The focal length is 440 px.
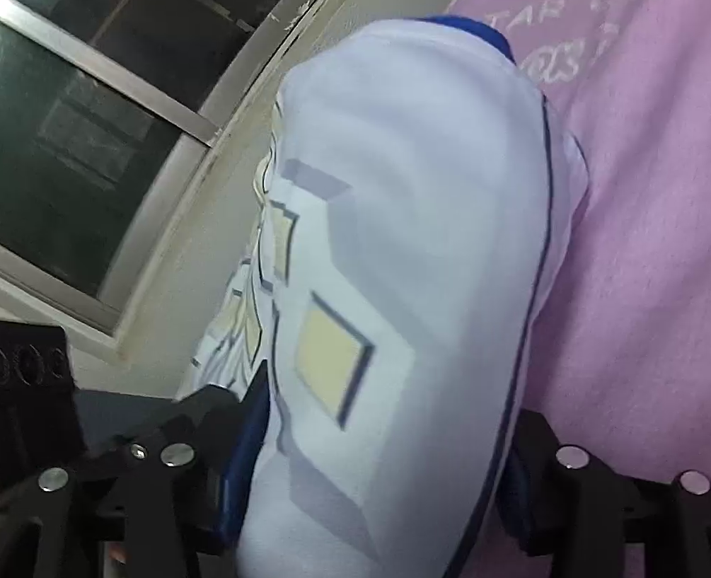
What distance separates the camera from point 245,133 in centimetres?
98.9

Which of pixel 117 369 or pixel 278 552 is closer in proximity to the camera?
pixel 278 552

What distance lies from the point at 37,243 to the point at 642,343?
124.7 centimetres

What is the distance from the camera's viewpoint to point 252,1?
978mm

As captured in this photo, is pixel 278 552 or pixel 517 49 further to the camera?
pixel 517 49

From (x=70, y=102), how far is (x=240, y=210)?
1.818ft

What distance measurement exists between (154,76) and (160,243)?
43.7 centimetres

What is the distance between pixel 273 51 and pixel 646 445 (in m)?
1.207

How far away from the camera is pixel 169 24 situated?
0.910 meters

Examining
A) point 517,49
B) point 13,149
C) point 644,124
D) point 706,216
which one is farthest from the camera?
point 13,149

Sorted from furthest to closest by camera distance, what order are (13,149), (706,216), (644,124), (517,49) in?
(13,149) → (517,49) → (644,124) → (706,216)

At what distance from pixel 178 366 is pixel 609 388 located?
3.693 ft

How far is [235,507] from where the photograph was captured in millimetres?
76

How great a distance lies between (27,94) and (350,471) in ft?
4.035

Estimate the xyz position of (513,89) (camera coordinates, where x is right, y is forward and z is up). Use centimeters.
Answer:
(4.0, 9.7, 5.1)

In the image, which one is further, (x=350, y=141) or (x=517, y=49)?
(x=517, y=49)

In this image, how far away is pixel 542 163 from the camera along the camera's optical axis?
0.301 ft

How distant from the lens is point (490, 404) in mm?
80

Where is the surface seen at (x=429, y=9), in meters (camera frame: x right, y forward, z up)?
(0.210, 1.067, 0.814)

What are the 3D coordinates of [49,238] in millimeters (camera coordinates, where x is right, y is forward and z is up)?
(-810, 937, 121)

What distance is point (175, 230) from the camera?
102.0cm

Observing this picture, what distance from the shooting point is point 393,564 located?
0.229 feet

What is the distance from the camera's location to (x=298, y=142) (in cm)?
11.9
